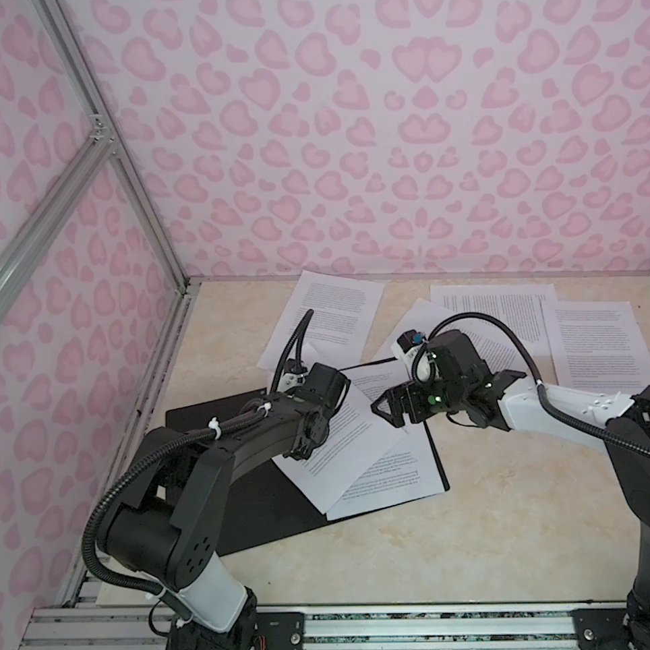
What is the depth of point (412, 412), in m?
0.82
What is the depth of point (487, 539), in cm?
84.7
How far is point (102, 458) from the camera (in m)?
0.96
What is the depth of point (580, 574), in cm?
81.1
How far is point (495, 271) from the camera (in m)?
1.26
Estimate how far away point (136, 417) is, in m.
1.05
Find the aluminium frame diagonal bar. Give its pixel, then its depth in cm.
(0, 296), 67.6 cm
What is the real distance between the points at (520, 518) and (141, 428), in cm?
74.5
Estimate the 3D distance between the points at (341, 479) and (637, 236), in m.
0.87
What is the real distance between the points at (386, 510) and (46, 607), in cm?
56.0
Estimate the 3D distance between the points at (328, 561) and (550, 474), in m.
0.42
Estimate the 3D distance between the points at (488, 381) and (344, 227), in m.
0.59
